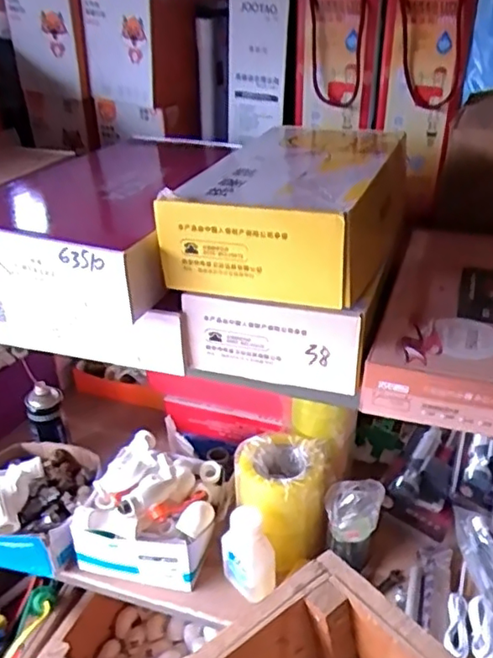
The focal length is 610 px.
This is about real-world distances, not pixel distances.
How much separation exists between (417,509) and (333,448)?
0.660 ft

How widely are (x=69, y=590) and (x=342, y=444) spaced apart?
23.99 inches

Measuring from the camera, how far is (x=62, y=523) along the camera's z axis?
0.945 m

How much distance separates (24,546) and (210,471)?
306 mm

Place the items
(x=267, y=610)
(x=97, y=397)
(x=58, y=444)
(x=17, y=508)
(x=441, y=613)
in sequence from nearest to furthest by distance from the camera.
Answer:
1. (x=267, y=610)
2. (x=441, y=613)
3. (x=17, y=508)
4. (x=58, y=444)
5. (x=97, y=397)

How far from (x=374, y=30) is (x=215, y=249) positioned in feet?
1.599

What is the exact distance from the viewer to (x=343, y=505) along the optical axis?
88.4 centimetres

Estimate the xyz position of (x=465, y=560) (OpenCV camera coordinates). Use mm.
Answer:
(345, 364, 929)

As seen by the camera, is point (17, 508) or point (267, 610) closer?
point (267, 610)

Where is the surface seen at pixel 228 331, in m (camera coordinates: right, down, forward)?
(-0.017, 0.003, 0.572)

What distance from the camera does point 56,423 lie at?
1.131 meters

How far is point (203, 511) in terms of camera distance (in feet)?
3.058

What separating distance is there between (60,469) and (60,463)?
0.034 ft

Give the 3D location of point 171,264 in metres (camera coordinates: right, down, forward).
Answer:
(-0.067, -0.058, 0.558)

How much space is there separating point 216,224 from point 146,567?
0.620 metres

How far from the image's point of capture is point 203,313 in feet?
1.882

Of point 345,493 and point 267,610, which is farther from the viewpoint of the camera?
point 345,493

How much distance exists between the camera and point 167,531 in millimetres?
932

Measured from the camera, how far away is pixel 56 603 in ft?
3.772

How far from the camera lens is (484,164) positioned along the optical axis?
0.803 meters

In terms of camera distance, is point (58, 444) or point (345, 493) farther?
point (58, 444)

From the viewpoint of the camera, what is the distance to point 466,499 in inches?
40.35

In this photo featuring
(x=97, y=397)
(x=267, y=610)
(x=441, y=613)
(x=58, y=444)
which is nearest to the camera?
(x=267, y=610)
